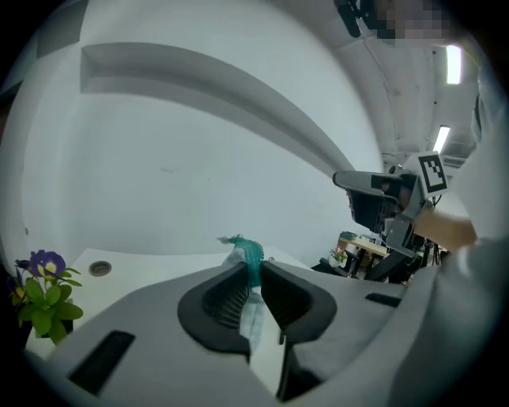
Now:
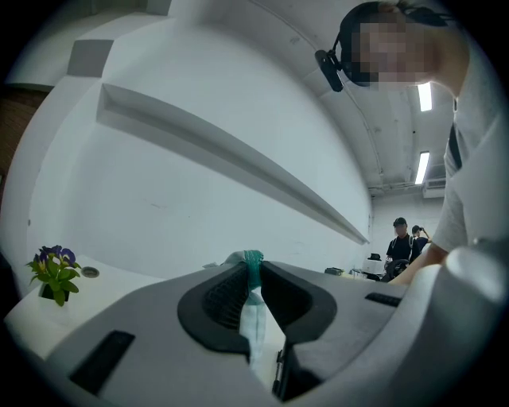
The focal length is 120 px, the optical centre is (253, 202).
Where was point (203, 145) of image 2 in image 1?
[216, 94]
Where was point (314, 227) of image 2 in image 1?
[334, 189]
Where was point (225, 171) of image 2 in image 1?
[245, 123]
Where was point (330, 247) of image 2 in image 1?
[346, 211]
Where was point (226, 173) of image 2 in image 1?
[246, 126]
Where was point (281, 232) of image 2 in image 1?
[305, 193]
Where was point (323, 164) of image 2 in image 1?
[346, 122]
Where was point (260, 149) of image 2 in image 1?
[286, 96]
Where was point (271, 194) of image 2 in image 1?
[295, 151]
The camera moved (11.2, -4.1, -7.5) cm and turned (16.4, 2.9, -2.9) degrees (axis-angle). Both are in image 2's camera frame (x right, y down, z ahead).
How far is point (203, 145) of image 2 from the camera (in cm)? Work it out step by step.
In image 1: (216, 94)
Lens distortion: too large to triangulate
Depth by eye ≈ 63.4 cm
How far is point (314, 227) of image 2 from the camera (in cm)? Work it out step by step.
In image 1: (334, 189)
Lens distortion: too large to triangulate
Depth by eye ≈ 115.4 cm
